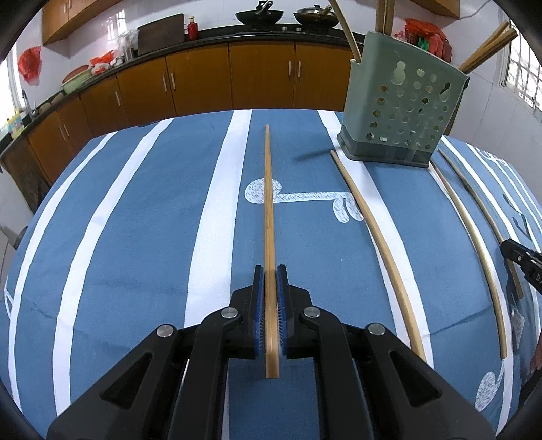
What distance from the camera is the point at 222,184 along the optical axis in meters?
0.189

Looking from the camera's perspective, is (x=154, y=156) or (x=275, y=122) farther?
(x=275, y=122)

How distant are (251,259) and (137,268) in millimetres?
89

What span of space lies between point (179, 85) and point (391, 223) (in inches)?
53.86

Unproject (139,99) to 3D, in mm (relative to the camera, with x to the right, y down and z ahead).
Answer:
(-866, -799, 1010)

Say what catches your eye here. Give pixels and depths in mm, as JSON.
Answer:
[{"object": "tablecloth", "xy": [135, 254], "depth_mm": 140}]

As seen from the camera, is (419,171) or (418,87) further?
(419,171)

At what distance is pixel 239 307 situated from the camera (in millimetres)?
82

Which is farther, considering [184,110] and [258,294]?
[184,110]

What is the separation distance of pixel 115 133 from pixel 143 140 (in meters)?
0.118

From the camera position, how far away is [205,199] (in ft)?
0.581

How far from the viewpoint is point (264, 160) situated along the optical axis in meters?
0.210

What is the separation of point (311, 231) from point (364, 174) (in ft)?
0.328

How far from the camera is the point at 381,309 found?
0.114 m

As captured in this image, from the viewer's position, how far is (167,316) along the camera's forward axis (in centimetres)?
11.2

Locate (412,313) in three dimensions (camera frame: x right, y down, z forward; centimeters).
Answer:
(9.8, 6.5, 10.8)

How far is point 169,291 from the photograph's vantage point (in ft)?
0.404

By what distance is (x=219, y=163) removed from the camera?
21.0 centimetres
